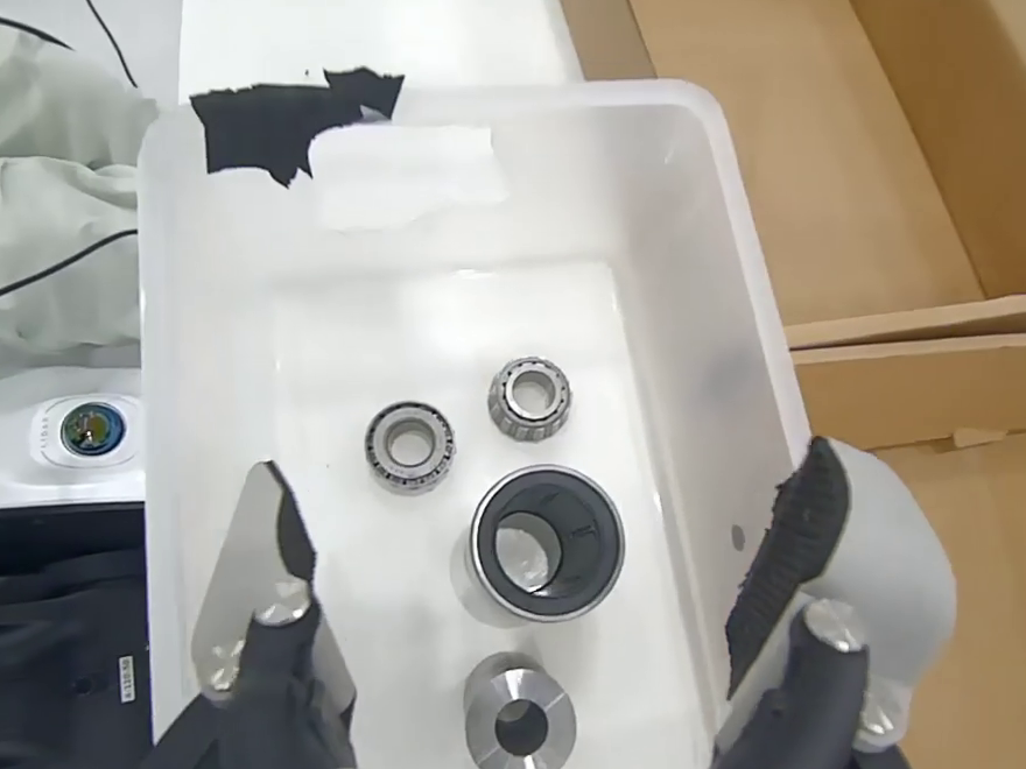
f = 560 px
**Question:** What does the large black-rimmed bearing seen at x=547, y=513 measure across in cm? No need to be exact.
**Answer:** 5 cm

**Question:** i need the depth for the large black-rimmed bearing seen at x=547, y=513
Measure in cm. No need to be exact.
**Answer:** 21 cm

